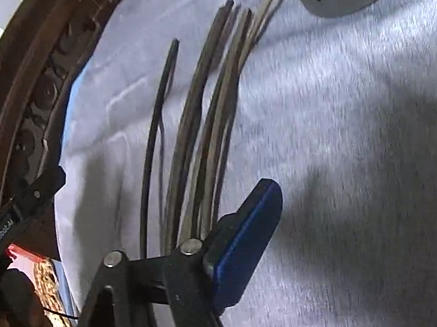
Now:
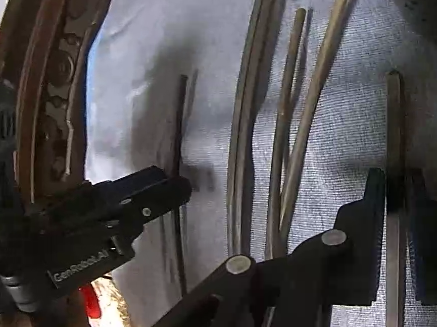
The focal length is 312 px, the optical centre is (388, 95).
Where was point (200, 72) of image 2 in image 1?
[172, 68]
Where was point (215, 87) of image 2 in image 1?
[182, 73]
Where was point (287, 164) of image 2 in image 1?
[224, 101]
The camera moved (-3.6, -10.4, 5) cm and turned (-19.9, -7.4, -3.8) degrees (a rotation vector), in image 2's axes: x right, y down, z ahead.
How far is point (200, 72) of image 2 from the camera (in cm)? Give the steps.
Same point in image 1: (172, 68)
Lens distortion: too large to triangulate
Depth ~ 18.5 cm
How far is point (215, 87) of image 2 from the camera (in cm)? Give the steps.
Same point in image 1: (182, 73)
Lens distortion: too large to triangulate
Depth ~ 17.6 cm
